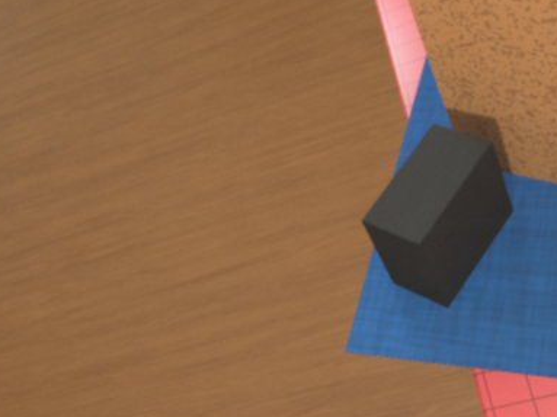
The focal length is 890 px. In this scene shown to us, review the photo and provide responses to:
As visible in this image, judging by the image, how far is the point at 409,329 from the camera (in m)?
0.635

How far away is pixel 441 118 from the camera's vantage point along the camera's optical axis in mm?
739

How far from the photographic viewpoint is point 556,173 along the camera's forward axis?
654 millimetres

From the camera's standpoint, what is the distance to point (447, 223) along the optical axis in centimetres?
59.2

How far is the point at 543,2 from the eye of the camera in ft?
1.706

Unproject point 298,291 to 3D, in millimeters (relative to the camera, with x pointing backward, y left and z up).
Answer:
(-1813, -40, -167)

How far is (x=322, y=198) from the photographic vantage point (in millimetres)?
1935

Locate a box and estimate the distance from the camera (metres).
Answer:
(439,214), 0.582 metres

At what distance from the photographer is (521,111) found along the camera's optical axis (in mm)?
614

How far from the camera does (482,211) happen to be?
62.4cm
